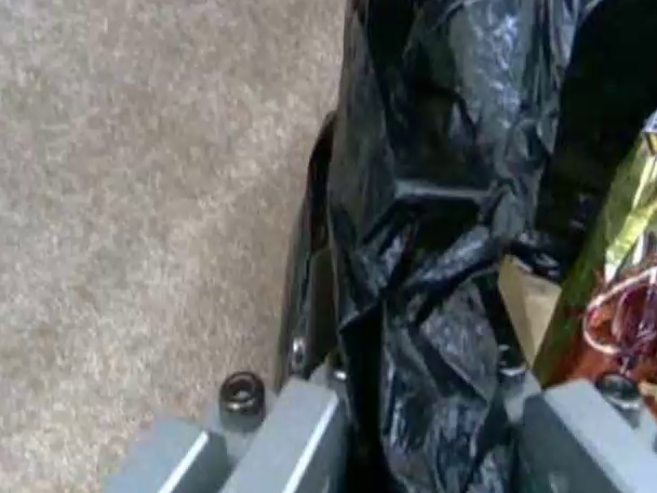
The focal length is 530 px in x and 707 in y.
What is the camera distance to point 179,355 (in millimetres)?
315

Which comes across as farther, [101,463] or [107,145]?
[107,145]

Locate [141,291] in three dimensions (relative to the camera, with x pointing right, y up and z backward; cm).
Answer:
(-11.0, -2.0, -31.3)

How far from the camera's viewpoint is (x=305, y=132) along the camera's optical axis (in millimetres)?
373

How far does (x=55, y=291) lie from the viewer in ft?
0.972

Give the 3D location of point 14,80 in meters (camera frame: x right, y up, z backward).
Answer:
(-0.183, 0.072, -0.309)

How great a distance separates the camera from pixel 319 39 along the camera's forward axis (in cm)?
39.1

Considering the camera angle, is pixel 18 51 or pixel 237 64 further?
pixel 237 64

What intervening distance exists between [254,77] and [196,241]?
0.321 feet

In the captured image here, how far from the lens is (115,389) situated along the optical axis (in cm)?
29.9

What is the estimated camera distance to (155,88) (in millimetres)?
339

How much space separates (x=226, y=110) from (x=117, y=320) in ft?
0.404

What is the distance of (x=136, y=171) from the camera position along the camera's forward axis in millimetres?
325

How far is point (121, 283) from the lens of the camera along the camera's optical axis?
310 millimetres

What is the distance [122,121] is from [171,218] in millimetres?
54

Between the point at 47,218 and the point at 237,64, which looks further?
the point at 237,64

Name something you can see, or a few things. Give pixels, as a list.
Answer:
- black bag (442,175)

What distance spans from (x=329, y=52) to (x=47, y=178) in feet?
0.657
